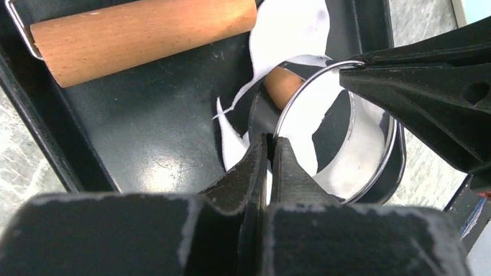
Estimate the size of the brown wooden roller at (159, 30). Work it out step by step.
True size ≈ 10.4 cm
Edge pixels: (43, 56), (255, 9)
Apparent size = sqrt((255 - 43)^2 + (56 - 9)^2) = 217 px
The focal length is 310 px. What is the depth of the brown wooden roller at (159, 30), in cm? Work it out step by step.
Distance from the camera = focal length * true size / apparent size = 310 * 10.4 / 217 = 14.9 cm
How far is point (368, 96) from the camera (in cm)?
16.1
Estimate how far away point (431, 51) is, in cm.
12.7
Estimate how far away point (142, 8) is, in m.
0.151
